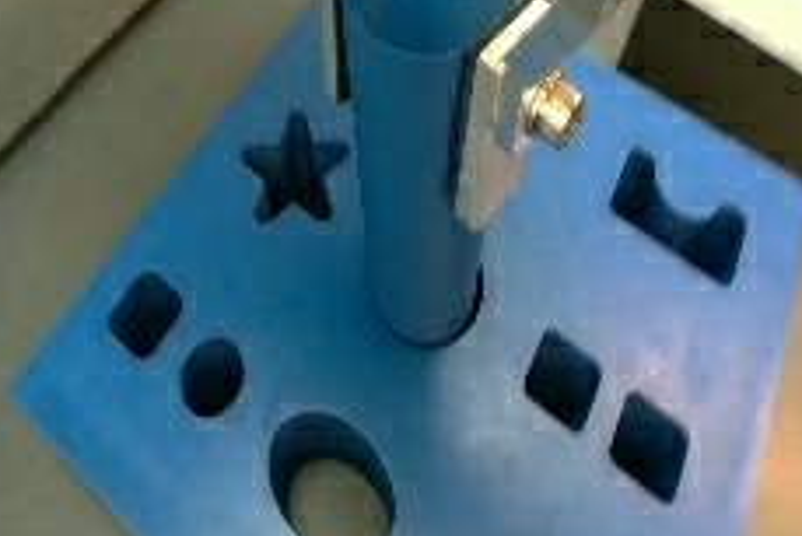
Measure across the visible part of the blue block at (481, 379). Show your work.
True size ≈ 24.4 cm
Opposite edges: (83, 296), (762, 438)
Apparent size = √((762 - 83)² + (438 - 296)²) = 694 px
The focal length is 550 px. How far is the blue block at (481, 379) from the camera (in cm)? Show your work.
Distance = focal length · true size / apparent size = 550 · 24.4 / 694 = 19.3 cm
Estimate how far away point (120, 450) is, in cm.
18.1
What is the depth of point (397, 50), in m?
0.113
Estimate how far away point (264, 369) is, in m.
0.193
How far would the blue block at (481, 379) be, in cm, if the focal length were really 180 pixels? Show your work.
Distance = focal length · true size / apparent size = 180 · 24.4 / 694 = 6.3 cm
